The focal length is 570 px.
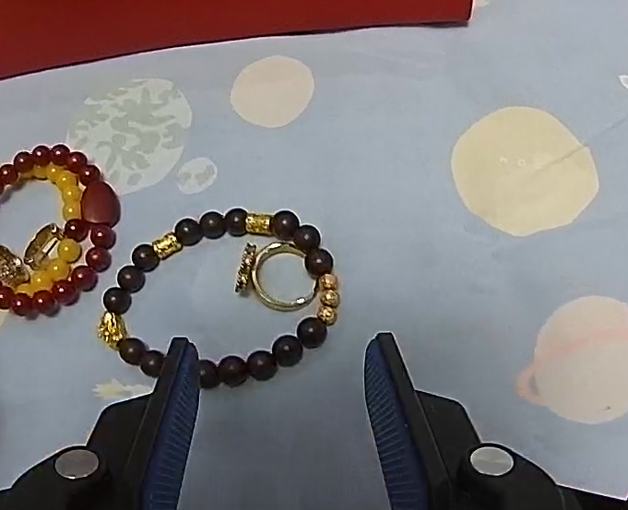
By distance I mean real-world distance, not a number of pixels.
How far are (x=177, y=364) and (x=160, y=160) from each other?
0.328 feet

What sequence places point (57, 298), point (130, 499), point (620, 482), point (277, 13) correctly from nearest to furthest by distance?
point (130, 499) → point (620, 482) → point (57, 298) → point (277, 13)

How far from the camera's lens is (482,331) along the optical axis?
0.492 feet

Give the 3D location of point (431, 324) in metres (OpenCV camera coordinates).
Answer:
(0.032, 0.019, 0.153)

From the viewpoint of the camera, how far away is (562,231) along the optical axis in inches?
6.16

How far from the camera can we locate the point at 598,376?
139mm

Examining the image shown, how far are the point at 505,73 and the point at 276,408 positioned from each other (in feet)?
0.43

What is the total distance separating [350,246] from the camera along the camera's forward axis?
0.17m

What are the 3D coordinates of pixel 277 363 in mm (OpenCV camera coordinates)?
(-10, 30, 155)

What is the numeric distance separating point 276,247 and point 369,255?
2.7 centimetres

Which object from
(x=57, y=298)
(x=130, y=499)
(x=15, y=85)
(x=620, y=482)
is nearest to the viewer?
(x=130, y=499)

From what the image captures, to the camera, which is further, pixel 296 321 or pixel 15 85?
pixel 15 85

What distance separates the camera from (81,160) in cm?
18.6

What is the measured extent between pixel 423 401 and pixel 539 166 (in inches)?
3.92

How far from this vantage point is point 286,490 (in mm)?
141

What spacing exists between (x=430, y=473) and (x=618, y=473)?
0.08m

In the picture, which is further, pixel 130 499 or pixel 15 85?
pixel 15 85

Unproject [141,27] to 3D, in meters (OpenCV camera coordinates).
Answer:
(-0.064, -0.085, 0.196)

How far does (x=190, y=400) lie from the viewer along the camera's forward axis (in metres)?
0.11

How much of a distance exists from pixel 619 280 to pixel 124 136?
0.560 feet

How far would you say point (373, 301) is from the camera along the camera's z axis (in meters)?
0.16

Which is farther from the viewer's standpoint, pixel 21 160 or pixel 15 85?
pixel 15 85

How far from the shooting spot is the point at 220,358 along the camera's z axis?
15.9 centimetres
